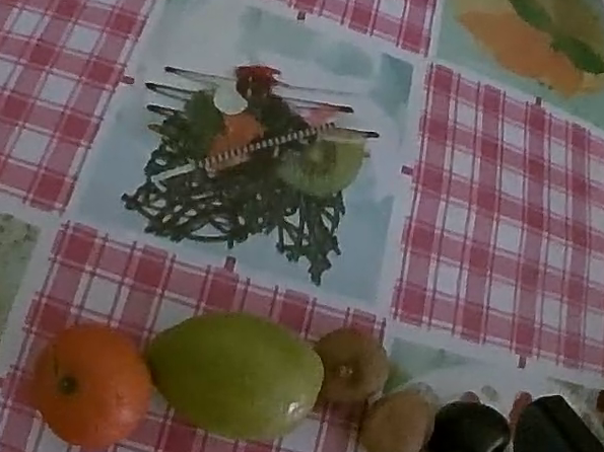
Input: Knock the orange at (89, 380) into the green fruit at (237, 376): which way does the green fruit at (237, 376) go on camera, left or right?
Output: right
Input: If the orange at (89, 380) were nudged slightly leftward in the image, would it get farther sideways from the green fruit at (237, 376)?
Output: yes
